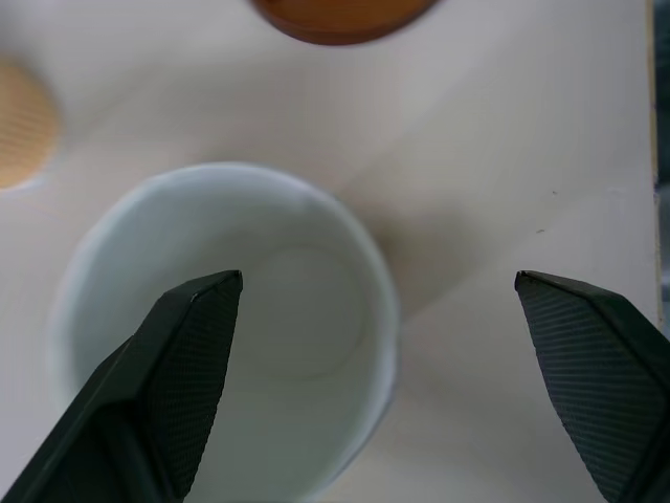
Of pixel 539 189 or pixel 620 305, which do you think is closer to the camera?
pixel 620 305

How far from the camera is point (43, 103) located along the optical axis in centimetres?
17.7

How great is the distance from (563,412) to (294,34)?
0.170 metres

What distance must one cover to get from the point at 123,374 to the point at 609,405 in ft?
0.257

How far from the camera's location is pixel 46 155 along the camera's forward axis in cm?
18.4

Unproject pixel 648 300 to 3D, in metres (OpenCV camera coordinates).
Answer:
(0.119, 0.018, 0.154)

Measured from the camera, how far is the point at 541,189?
6.36 inches

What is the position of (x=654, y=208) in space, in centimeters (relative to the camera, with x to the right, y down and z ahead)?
(12.4, -1.7, 15.7)

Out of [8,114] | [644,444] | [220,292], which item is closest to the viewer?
[644,444]

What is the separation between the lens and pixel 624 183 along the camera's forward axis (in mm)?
159

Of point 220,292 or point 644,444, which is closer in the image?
point 644,444

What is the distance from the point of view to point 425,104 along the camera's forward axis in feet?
0.555

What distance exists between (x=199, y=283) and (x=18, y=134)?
5.48 inches

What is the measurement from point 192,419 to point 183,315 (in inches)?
0.72

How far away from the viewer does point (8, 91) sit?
0.158m

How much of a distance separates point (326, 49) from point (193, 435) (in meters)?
0.160

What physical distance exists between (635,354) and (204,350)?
7.3 centimetres

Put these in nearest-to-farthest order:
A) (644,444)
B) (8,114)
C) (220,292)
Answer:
(644,444), (220,292), (8,114)

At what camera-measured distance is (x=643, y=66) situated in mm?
160

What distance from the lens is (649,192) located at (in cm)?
15.8

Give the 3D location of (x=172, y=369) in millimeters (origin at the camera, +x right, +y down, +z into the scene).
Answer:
(-25, 18, 64)

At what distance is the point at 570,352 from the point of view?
8.0 centimetres

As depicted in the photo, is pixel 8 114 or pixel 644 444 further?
pixel 8 114
